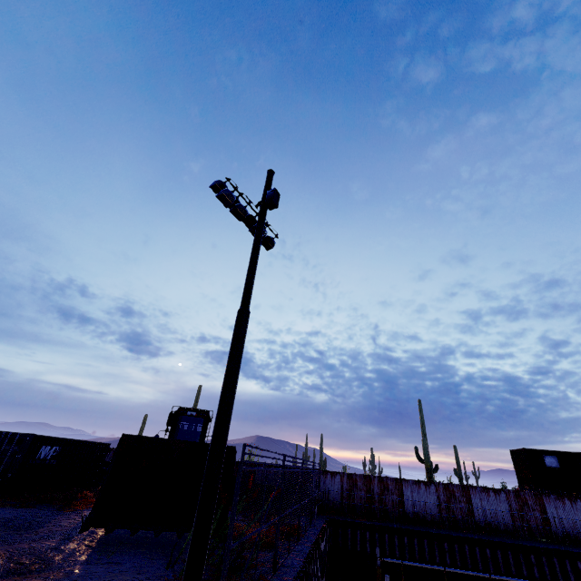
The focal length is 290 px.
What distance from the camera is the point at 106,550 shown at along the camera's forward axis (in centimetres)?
738

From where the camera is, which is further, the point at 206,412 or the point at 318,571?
the point at 206,412

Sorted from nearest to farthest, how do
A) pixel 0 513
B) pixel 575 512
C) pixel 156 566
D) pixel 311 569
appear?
1. pixel 156 566
2. pixel 311 569
3. pixel 0 513
4. pixel 575 512

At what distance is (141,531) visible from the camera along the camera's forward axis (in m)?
9.98

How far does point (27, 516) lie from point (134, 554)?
616cm

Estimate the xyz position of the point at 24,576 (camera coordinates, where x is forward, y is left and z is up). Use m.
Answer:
(6.17, 5.66, -6.06)

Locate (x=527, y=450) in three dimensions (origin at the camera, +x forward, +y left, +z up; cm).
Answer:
(2272, -1857, -1253)

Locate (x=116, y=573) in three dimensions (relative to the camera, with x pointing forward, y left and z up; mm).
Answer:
(6449, 3859, -6278)

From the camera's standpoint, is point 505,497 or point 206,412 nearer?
point 206,412

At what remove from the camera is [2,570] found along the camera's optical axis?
618cm

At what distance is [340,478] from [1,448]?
18799mm

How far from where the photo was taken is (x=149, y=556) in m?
7.73

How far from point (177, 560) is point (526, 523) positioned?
20616 millimetres

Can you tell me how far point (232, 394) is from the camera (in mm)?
6504

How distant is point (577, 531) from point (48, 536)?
2348 centimetres

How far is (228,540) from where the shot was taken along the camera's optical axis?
4797mm

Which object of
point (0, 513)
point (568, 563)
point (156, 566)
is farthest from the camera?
point (568, 563)

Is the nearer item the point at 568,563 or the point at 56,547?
the point at 56,547

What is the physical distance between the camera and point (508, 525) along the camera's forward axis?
17125 mm

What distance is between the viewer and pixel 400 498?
16.9 metres

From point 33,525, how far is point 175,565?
644 centimetres

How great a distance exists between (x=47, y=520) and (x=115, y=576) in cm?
670

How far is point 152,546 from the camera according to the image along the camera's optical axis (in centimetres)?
857
